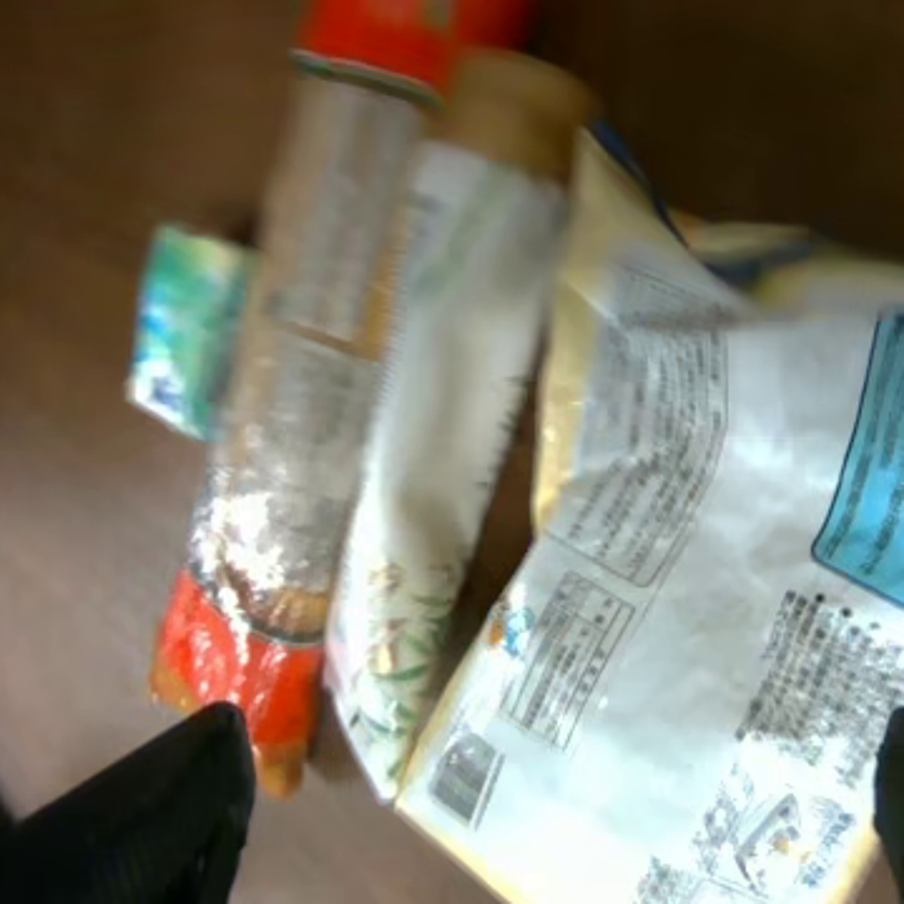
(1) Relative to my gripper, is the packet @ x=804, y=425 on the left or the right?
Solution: That's right.
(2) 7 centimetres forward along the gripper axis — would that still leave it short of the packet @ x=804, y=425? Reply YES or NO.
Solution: YES.
